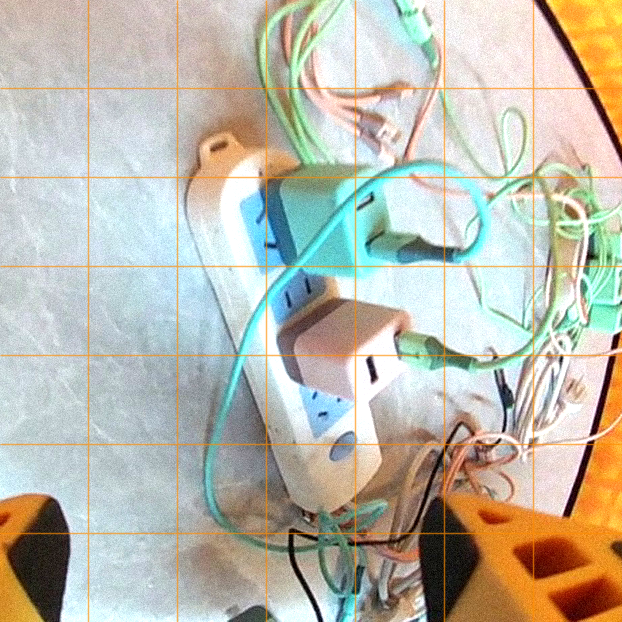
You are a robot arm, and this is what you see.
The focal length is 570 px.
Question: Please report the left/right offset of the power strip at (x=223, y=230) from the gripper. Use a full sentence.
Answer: The left/right gap between the gripper fingers and the power strip at (x=223, y=230) measures 7 millimeters left.

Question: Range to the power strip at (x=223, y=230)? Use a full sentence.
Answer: In this image, the depth of the power strip at (x=223, y=230) is roughly 231 millimeters.

